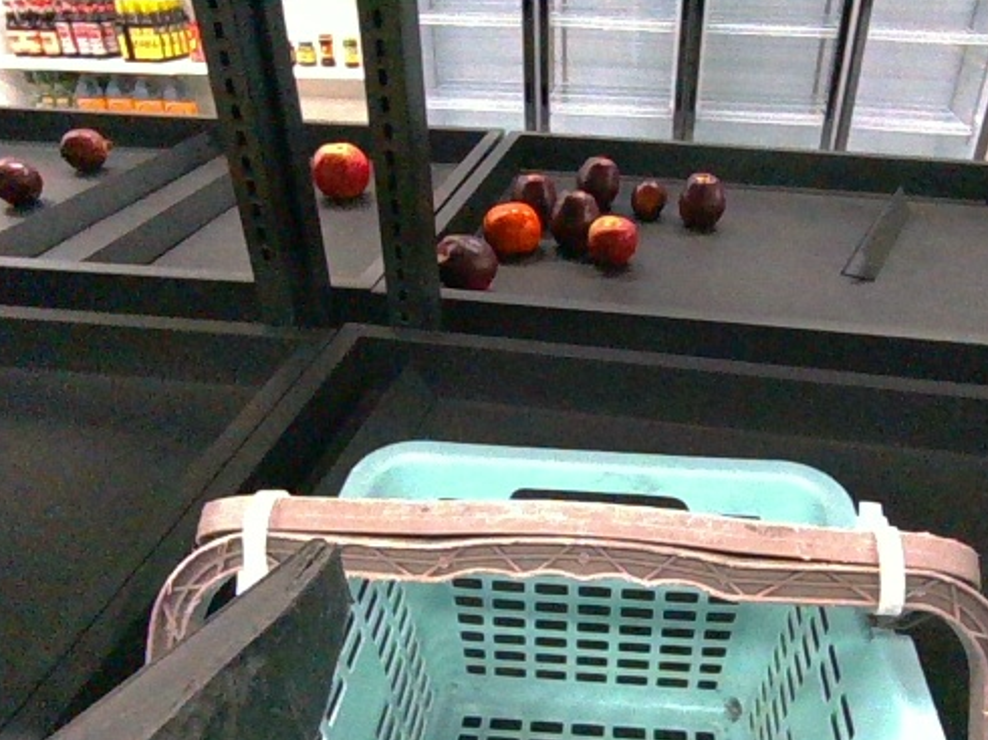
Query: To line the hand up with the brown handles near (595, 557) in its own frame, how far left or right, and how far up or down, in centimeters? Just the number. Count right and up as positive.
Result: -0.8, -11.1
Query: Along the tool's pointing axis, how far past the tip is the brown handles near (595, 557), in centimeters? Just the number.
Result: 12.6
